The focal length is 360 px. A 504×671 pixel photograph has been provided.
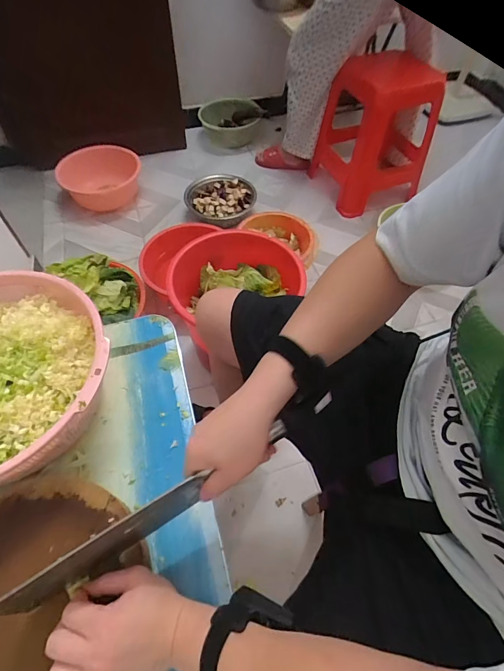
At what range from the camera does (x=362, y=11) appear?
98.2 cm

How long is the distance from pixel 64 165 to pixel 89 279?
73.6 cm

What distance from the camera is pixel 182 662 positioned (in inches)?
13.08

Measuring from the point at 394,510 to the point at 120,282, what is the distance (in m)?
0.922

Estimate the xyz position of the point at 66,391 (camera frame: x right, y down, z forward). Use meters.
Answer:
(-0.235, 0.071, 0.461)

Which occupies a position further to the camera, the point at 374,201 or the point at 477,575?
the point at 374,201

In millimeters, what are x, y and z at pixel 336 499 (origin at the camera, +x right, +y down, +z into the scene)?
(110, 214, 473)

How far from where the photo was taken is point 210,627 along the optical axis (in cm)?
32.9

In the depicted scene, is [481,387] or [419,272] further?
[419,272]

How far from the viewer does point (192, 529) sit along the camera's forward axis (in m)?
0.454

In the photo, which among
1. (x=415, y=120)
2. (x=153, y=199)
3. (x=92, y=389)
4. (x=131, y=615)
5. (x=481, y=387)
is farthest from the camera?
(x=153, y=199)

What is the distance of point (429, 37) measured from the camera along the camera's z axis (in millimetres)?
1131

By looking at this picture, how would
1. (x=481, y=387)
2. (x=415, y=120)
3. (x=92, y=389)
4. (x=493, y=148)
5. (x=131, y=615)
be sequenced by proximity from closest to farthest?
(x=493, y=148) < (x=481, y=387) < (x=131, y=615) < (x=92, y=389) < (x=415, y=120)

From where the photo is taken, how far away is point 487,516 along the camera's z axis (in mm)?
309

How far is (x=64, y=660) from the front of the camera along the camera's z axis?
1.049ft

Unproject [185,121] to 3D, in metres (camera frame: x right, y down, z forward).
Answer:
(-0.308, -0.986, 1.674)

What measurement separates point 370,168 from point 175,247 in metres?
0.762

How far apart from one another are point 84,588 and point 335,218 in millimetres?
1491

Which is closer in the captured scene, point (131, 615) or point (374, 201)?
point (131, 615)

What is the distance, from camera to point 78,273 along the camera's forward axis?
1.006 m

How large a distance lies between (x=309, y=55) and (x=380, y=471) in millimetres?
1253

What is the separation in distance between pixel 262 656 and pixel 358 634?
188mm

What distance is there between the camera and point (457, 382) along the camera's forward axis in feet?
1.086
